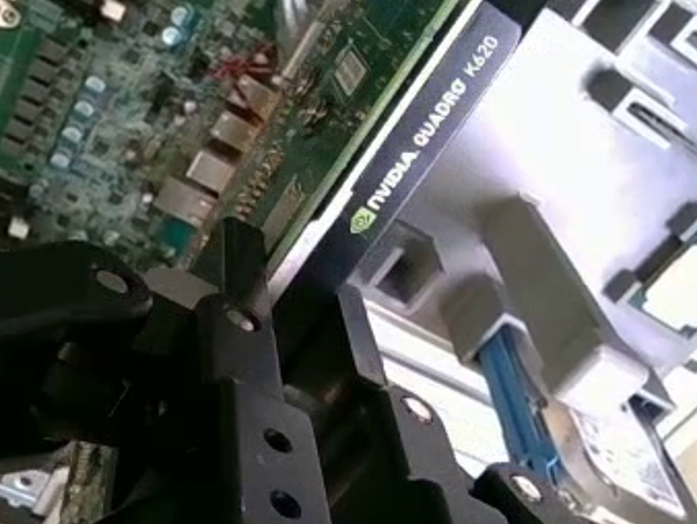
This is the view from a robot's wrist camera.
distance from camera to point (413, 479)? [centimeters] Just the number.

10.1

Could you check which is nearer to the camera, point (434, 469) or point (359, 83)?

point (434, 469)

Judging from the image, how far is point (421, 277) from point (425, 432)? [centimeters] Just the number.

29.6

